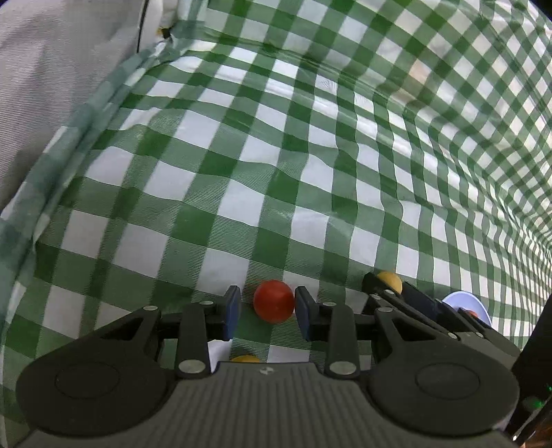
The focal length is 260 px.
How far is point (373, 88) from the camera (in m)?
0.325
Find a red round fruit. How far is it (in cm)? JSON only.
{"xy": [273, 301], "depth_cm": 14.8}
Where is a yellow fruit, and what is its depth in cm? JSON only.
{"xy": [390, 281], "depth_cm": 21.1}
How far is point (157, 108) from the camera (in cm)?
20.5
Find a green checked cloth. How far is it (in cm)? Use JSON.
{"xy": [276, 172], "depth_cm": 22.3}
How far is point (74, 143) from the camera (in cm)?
15.3
